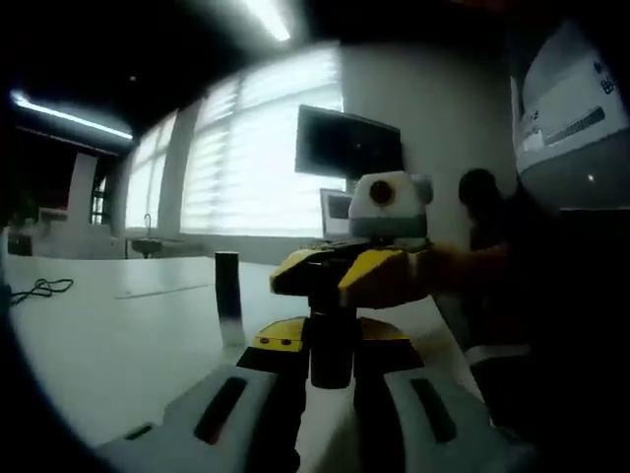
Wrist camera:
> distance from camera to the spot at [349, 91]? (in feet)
4.5 feet.
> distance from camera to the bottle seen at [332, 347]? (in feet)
0.3 feet.
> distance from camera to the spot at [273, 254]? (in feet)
4.9 feet.
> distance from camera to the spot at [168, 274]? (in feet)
1.9 feet.
